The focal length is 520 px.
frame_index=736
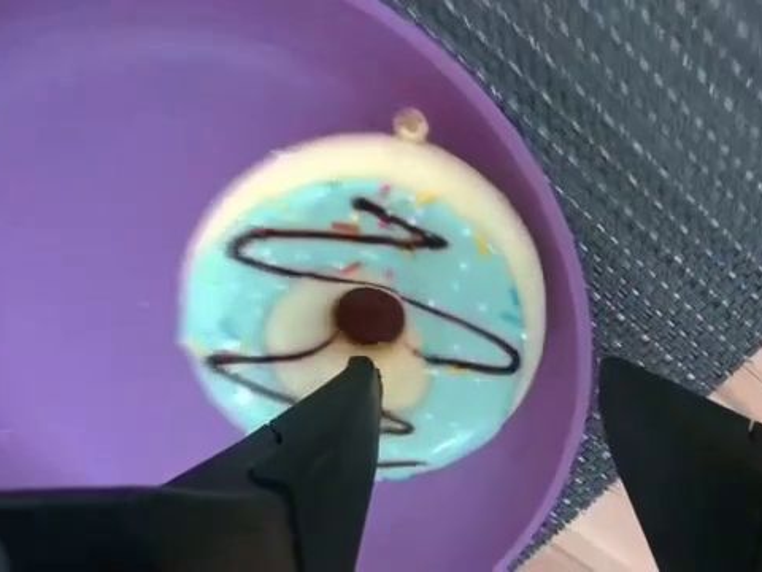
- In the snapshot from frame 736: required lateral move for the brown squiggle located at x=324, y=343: Left
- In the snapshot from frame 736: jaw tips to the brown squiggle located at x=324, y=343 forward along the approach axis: 0.8 cm
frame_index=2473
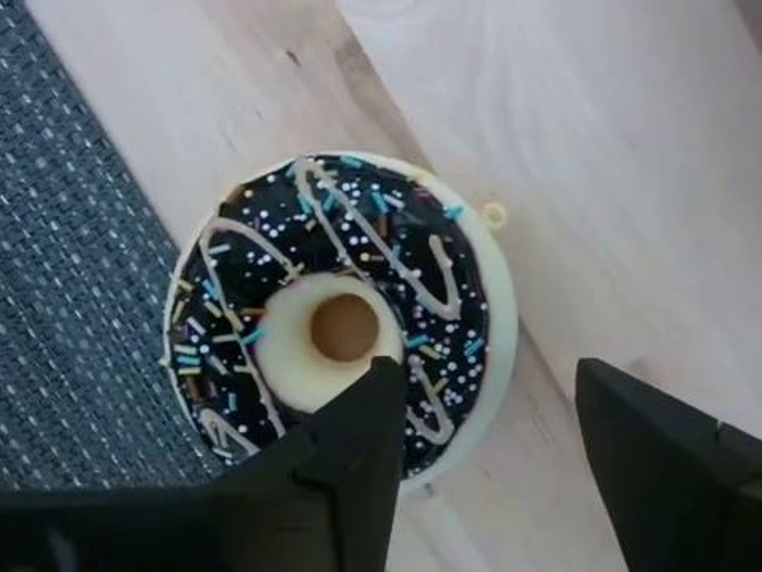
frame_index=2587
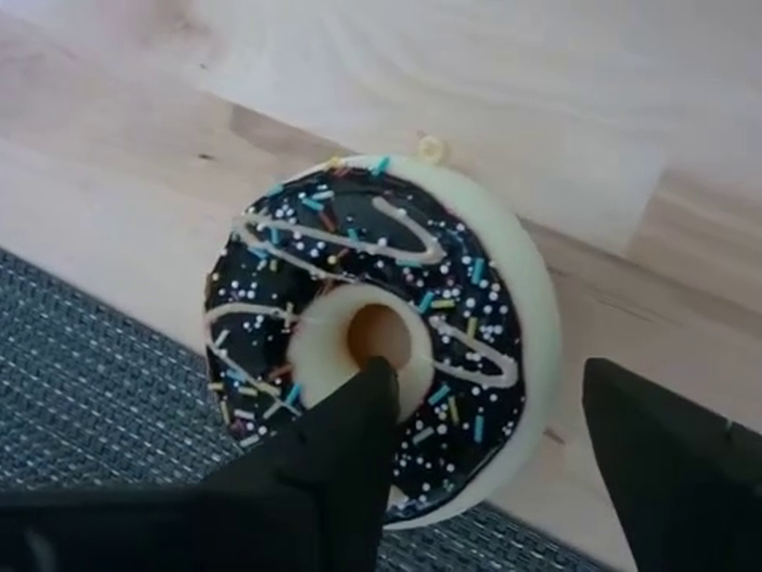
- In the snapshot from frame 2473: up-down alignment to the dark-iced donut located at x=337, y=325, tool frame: Up by 0.7 cm
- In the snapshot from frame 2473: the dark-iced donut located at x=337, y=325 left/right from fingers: Left by 3.5 cm
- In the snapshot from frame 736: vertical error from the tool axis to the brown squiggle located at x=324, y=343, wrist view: Up by 0.4 cm
